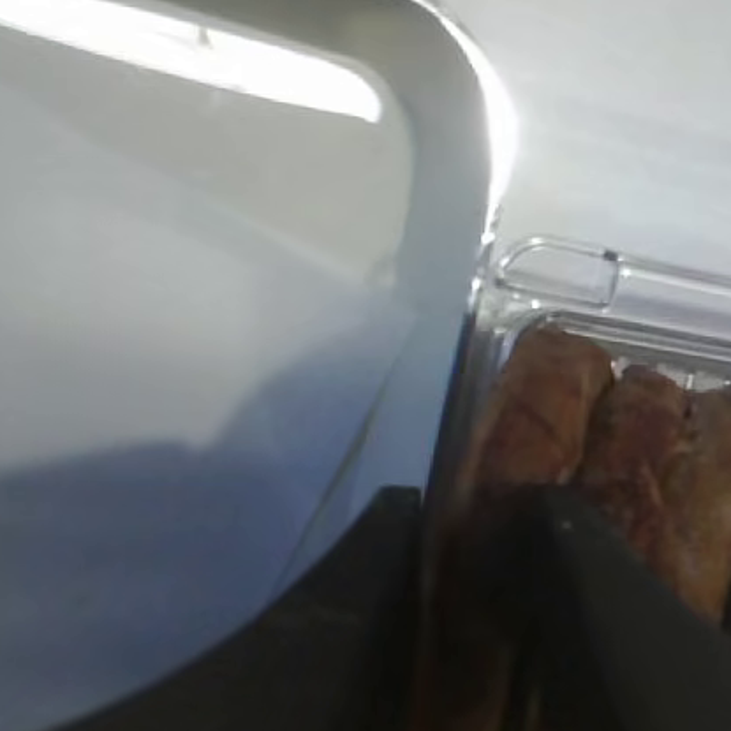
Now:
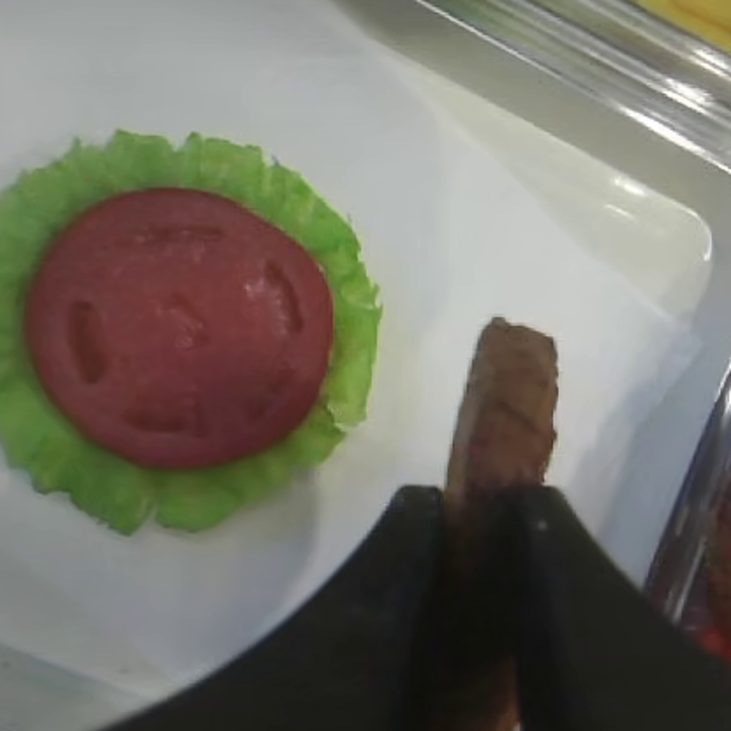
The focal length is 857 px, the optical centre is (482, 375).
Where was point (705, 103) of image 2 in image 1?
out of view
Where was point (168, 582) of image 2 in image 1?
out of view
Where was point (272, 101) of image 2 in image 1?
out of view
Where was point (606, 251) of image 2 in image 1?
[200, 170]
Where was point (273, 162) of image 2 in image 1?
out of view
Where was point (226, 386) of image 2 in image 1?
out of view
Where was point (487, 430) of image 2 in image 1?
moved
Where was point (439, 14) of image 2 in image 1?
out of view
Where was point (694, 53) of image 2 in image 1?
out of view
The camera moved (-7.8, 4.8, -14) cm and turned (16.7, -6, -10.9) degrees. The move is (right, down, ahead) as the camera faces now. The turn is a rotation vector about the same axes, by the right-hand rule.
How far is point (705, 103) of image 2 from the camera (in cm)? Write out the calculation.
Same point in image 1: out of view, so can't triangulate
Estimated depth ≈ 27.9 cm
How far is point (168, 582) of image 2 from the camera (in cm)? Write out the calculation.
Same point in image 1: out of view, so can't triangulate
Estimated depth ≈ 27.4 cm
